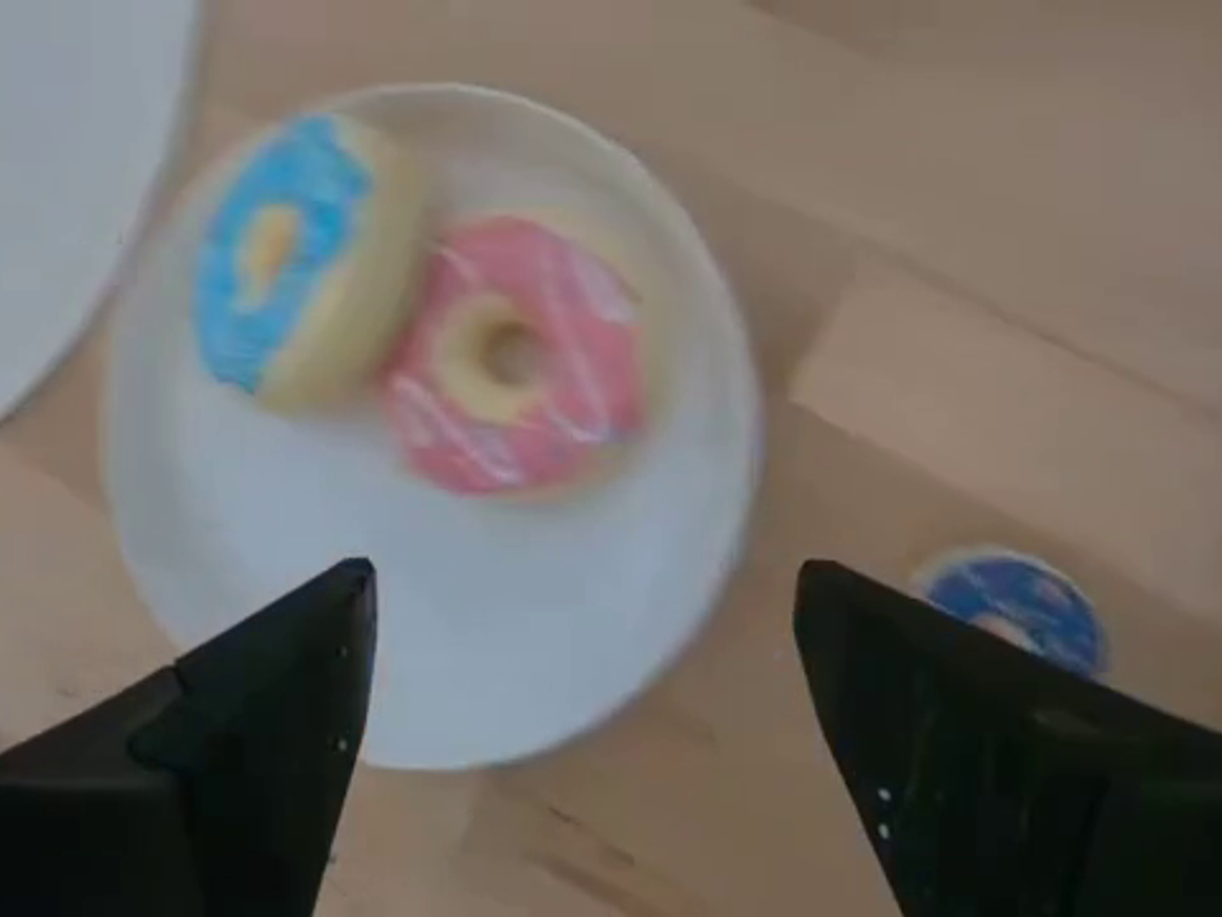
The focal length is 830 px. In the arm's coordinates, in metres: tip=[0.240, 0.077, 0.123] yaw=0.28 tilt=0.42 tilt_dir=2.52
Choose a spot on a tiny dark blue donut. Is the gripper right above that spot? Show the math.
Tiny dark blue donut: at (1011, 612)
Going straight down, the gripper lands at: (686, 515)
Error right in the picture ≈ 0.081 m
Error up in the picture ≈ -0.022 m
Picture right, in the arm's axes = (cos(yaw), sin(yaw)) = (cos(0.28), sin(0.28)) = (0.961, 0.276)
Picture up, in the arm's axes = (-sin(yaw), cos(yaw)) = (-0.276, 0.961)
Move = error right · picture right + error up · picture up = 0.081 · (0.961, 0.276) + (-0.022) · (-0.276, 0.961) = (0.084, 0.001) m
Target = tip + move = (0.240, 0.077) + (0.084, 0.001) = (0.324, 0.078) m
Length of the move = √(0.084² + 0.001²) = 0.084 m
Lined up (within 0.02 m)? 0.084 ≥ 0.02, so no
